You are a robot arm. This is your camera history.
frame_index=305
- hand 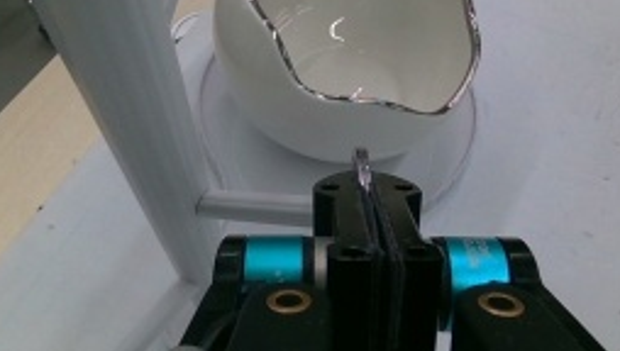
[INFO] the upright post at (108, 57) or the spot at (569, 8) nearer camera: the upright post at (108, 57)
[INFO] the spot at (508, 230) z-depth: 296 millimetres
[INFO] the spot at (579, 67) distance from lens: 360 millimetres
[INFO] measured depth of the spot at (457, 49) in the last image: 279 millimetres
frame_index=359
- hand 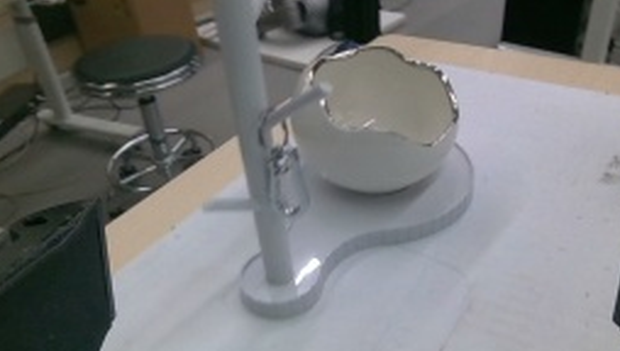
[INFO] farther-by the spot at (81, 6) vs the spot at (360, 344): 1846 millimetres
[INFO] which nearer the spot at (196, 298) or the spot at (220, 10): the spot at (220, 10)
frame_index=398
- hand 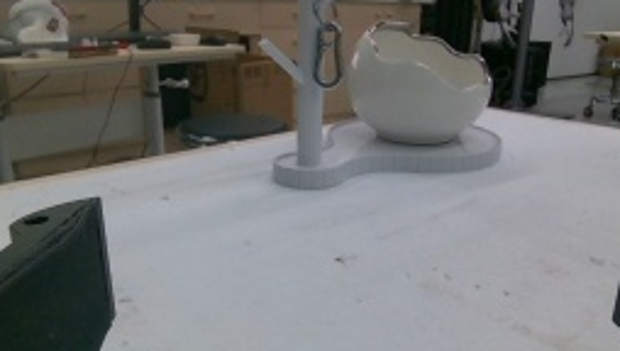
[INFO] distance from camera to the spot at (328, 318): 239 millimetres
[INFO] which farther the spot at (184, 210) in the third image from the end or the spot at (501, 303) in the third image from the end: the spot at (184, 210) in the third image from the end
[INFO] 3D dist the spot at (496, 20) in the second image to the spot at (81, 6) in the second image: 1878 millimetres
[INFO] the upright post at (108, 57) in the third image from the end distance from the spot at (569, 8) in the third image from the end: 384 millimetres
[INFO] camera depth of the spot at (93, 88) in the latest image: 1914 millimetres
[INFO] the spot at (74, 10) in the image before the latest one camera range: 2222 millimetres
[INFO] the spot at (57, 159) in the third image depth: 2036 millimetres
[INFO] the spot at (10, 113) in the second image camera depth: 2067 millimetres
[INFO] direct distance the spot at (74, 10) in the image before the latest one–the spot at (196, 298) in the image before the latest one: 2194 millimetres
